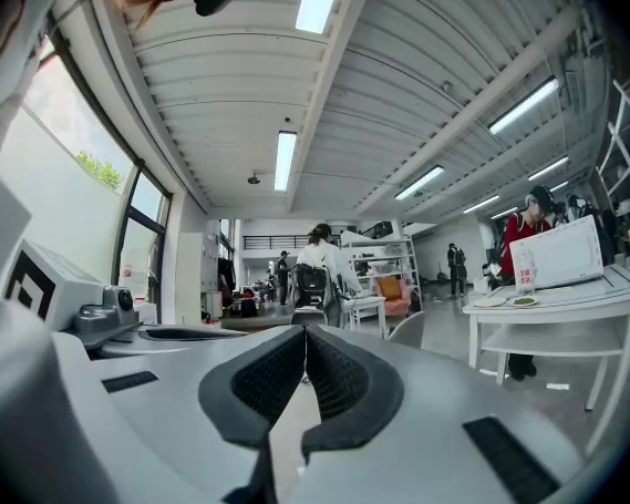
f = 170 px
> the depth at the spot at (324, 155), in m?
The spot at (324, 155) sits about 2.379 metres away.
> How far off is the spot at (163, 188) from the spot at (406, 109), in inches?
Best guess: 148.3 inches.
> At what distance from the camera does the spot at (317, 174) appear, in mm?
Roughly 2858 millimetres from the viewpoint.
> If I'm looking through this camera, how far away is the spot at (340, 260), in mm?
1510 millimetres from the camera.
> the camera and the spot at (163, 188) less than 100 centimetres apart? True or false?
false
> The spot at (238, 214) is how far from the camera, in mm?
Looks like 3632 millimetres.
